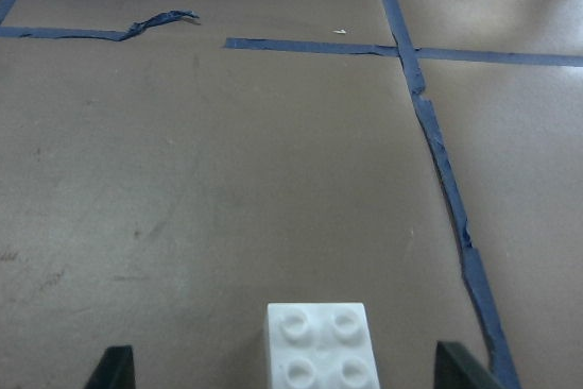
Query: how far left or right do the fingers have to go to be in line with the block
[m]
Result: right by 0.010 m
